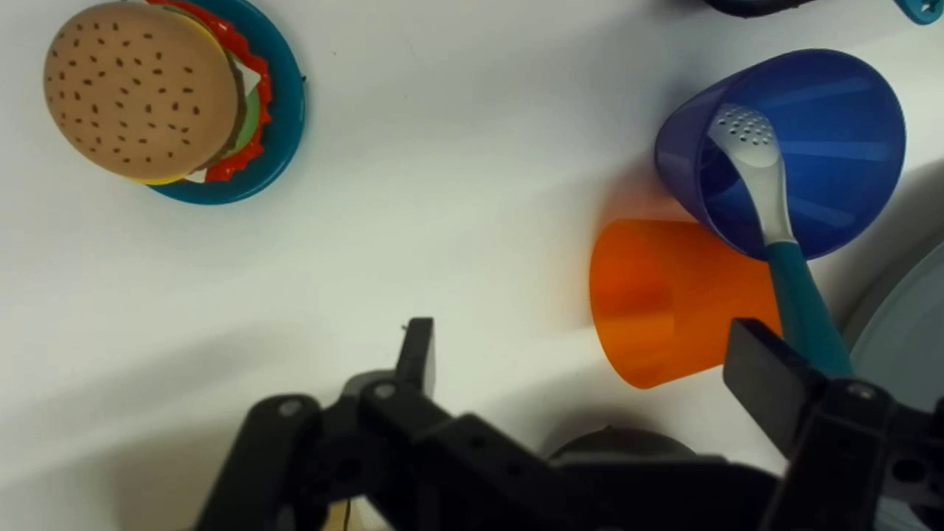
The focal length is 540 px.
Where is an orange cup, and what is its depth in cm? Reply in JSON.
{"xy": [678, 294], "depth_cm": 22.0}
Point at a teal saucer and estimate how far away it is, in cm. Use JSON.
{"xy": [285, 125], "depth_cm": 25.2}
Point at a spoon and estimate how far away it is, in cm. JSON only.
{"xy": [771, 200], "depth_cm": 21.5}
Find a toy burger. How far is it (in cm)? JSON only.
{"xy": [144, 96], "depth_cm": 19.4}
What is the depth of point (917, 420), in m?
0.11
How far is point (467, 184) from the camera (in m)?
0.27
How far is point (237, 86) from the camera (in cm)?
22.0
